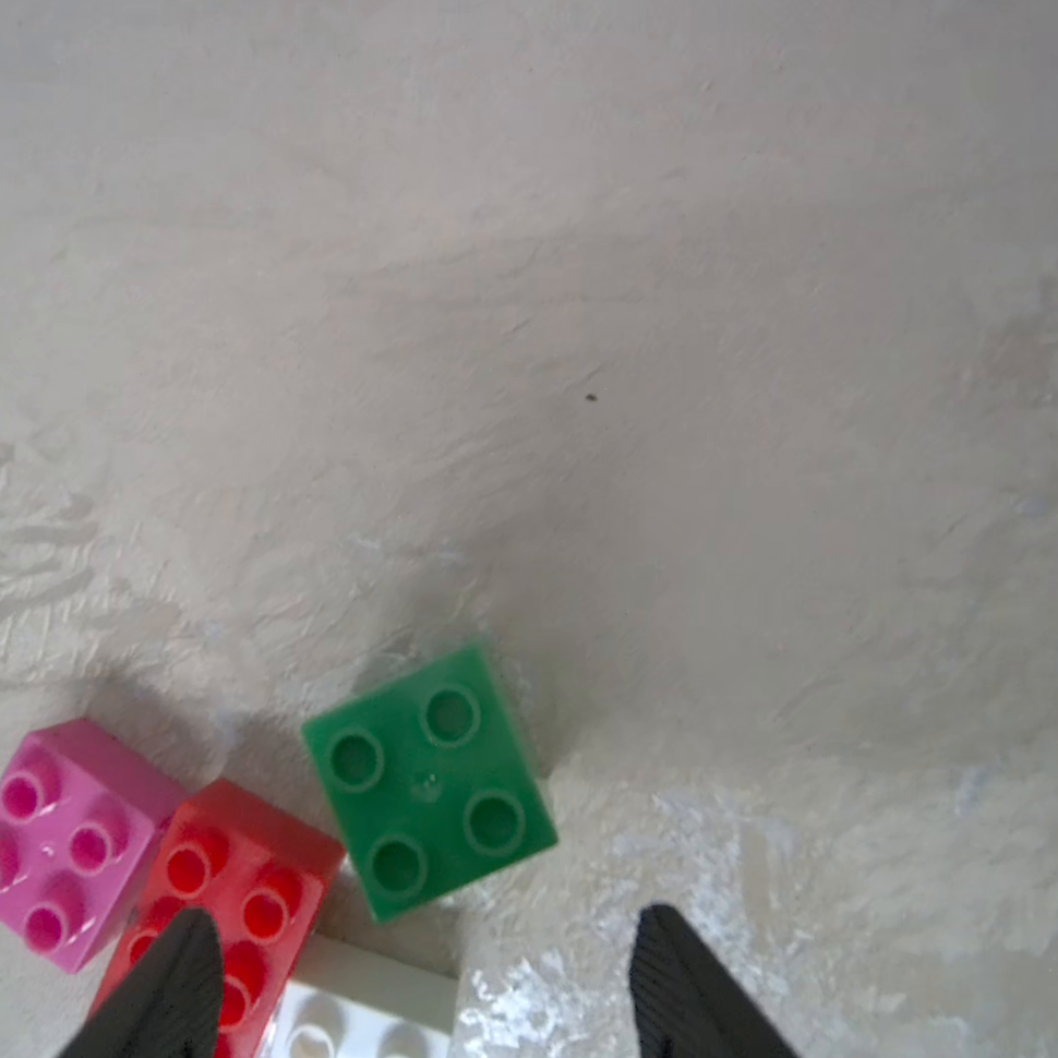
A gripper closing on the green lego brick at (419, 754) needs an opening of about three centimetres.
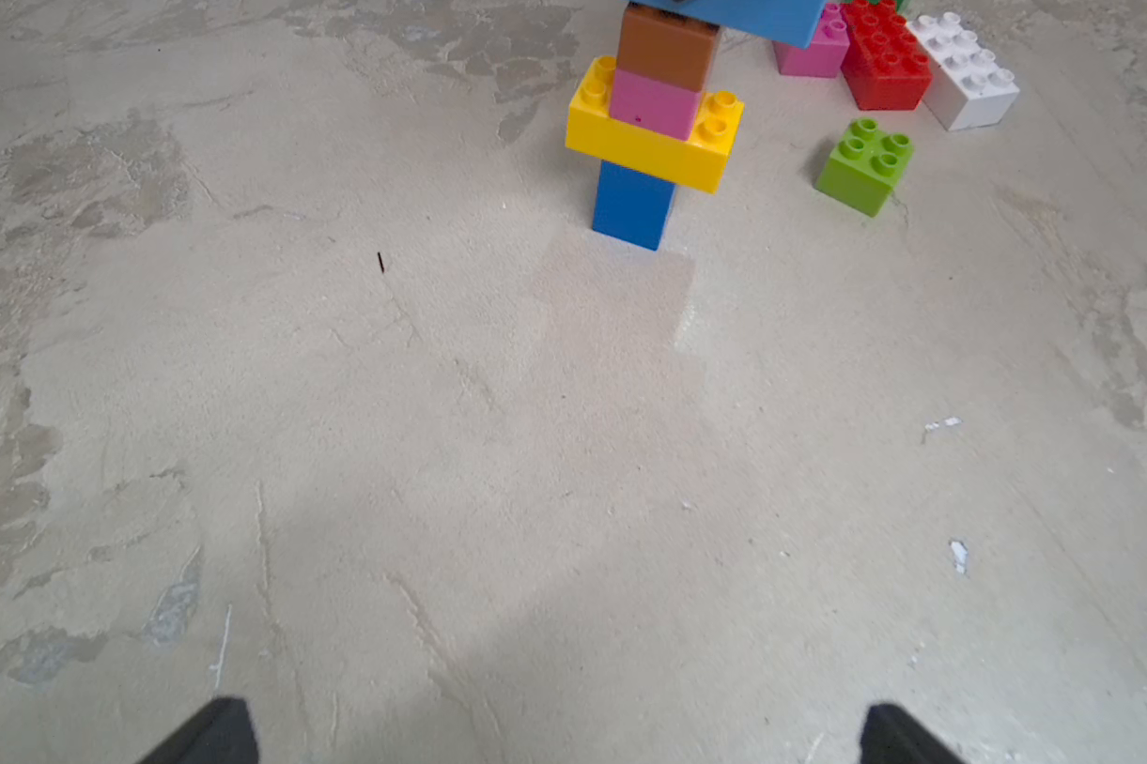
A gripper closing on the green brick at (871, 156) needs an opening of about three centimetres.
